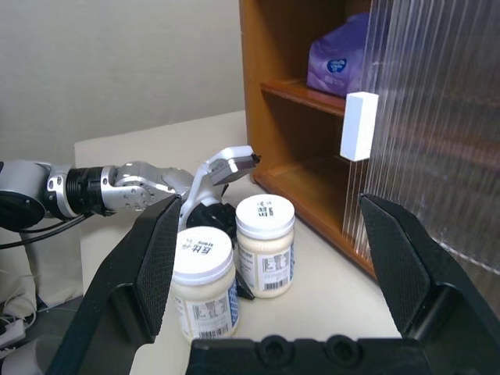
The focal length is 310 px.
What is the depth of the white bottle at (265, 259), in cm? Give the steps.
True size ≈ 10.2 cm
Endpoints: (265, 194), (265, 297)
Apparent size = 297 − 194 = 103 px
Distance from the camera = focal length × true size / apparent size = 310 × 10.2 / 103 = 30.7 cm
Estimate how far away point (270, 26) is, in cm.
39.8
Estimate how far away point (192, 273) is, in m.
0.23
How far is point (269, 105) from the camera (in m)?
0.45
